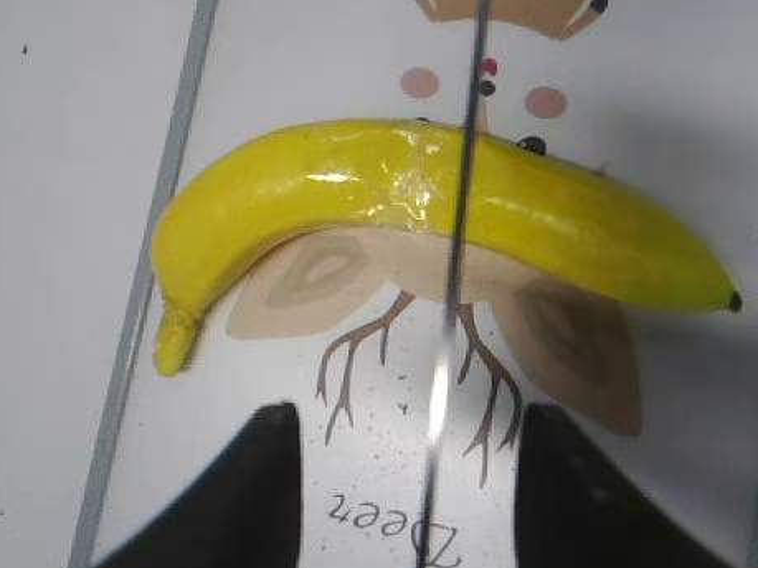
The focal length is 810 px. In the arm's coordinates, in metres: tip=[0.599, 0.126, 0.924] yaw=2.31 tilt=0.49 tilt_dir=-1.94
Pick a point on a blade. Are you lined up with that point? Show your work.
Blade: pixel (459, 210)
Spot straight below the gripper: (510, 388)
Gap right in the image ~ -0.013 m
Gap up in the image ~ 0.055 m
Image right, in the arm's axes = (cos(yaw), sin(yaw)) = (cos(2.31), sin(2.31)) = (-0.674, 0.739)
Image up, in the arm's axes = (-sin(yaw), cos(yaw)) = (-0.739, -0.674)
Move = gap right * image right + gap up * image up = -0.013 * (-0.674, 0.739) + 0.055 * (-0.739, -0.674) = (-0.032, -0.047) m
Target = tip + move = (0.599, 0.126) + (-0.032, -0.047) = (0.567, 0.079) m
Length of the move = sqrt((-0.032)**2 + (-0.047)**2) = 0.057 m
Lined up (within 0.02 m)? 0.057 >= 0.02, so no
